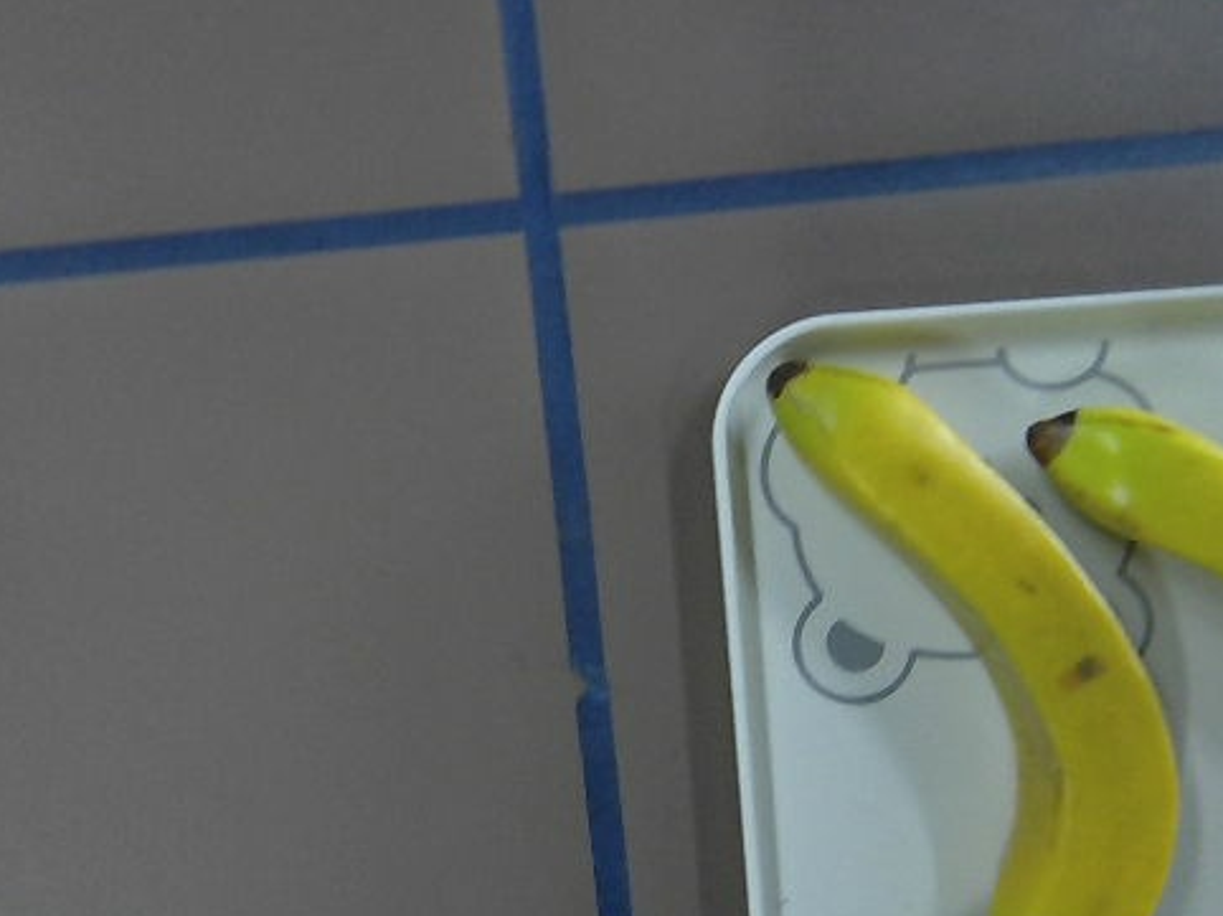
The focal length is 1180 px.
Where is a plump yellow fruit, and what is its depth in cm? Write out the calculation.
Pixel: (1158, 483)
Endpoints: (1145, 541), (1195, 433)
Apparent span = sqrt((1195 - 1145)^2 + (541 - 433)^2) = 119 px
True span: about 3.0 cm
Depth = focal length * true span / apparent span = 1180 * 3.0 / 119 = 29.7 cm
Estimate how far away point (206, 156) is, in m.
0.330
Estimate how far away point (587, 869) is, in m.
0.341
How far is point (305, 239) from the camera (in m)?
0.332
